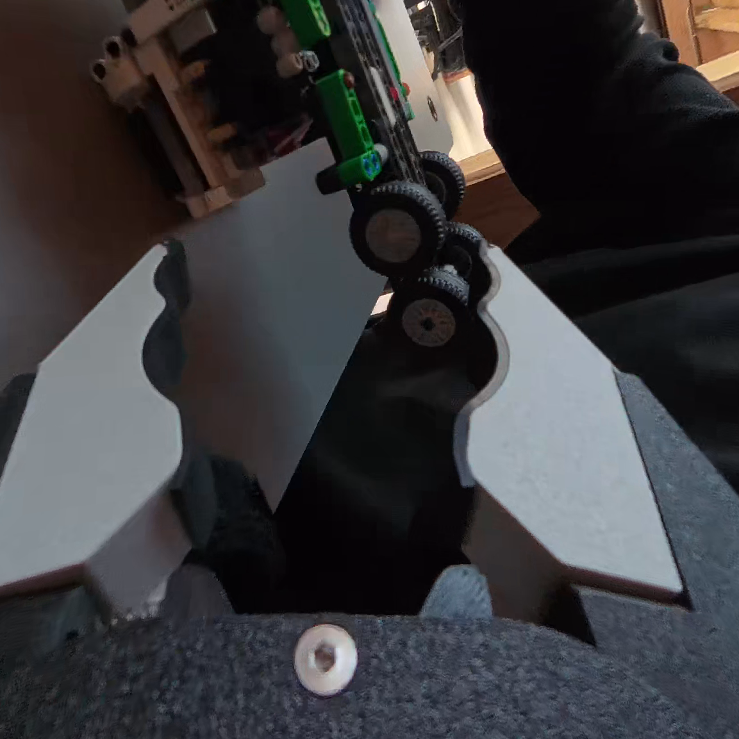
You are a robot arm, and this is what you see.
In this picture, how far from the camera is the point at column 591, row 473 (centimeters)? Just the number. Answer: 7.8
Which one is deeper in the image, the point at column 202, row 427 or the point at column 488, row 123? Answer: point at column 488, row 123
quick check: the point at column 570, row 634 or the point at column 238, row 442 closer to cam? Answer: point at column 570, row 634
